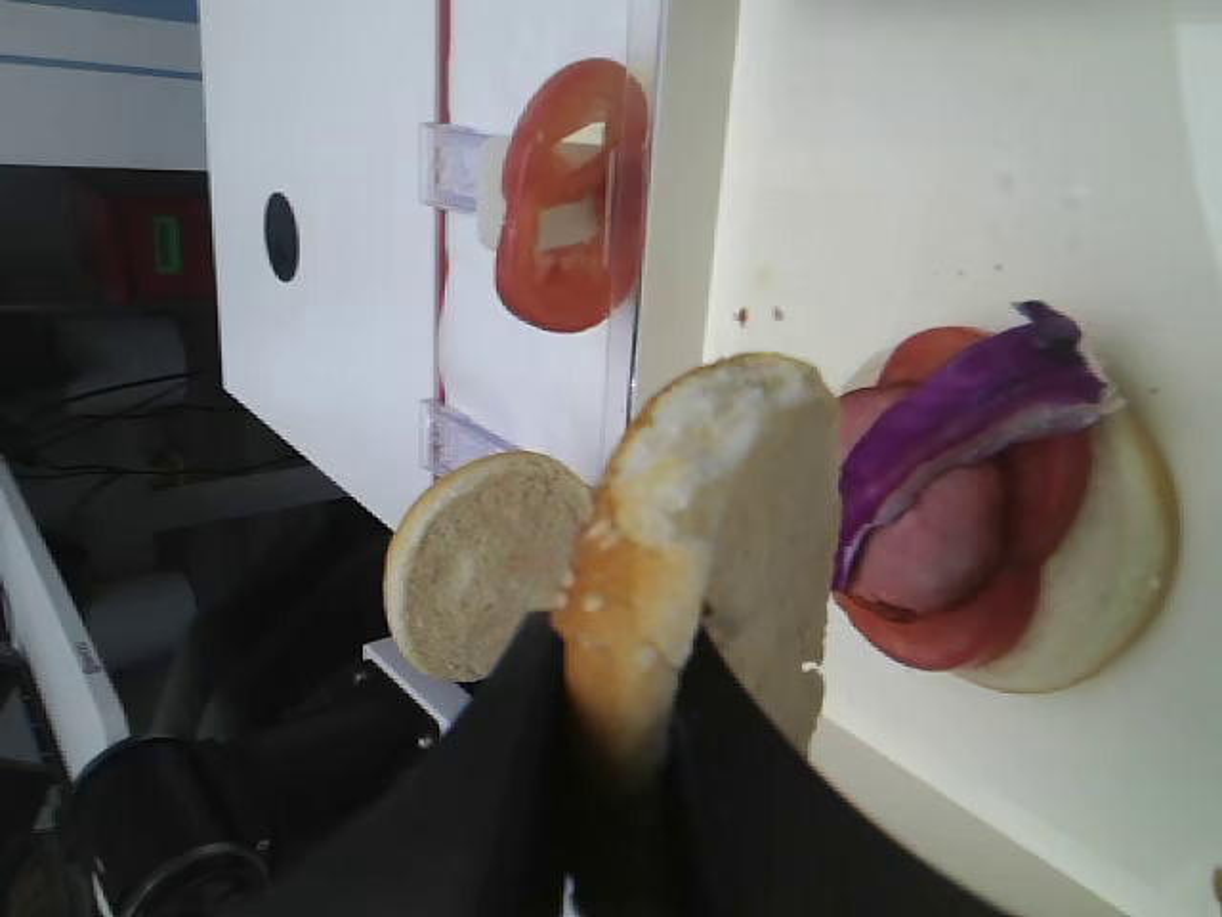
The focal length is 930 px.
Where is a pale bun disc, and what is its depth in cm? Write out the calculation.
Position in the image: (482, 549)
Edges: (397, 642), (568, 470)
Span in pixels = √((568 - 397)² + (642 - 470)²) = 243 px
True span ≈ 8.9 cm
Distance = focal length · true span / span in pixels = 930 · 8.9 / 243 = 34.1 cm
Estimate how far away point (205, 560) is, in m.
2.92
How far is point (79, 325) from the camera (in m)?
2.56
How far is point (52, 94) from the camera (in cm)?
120.8
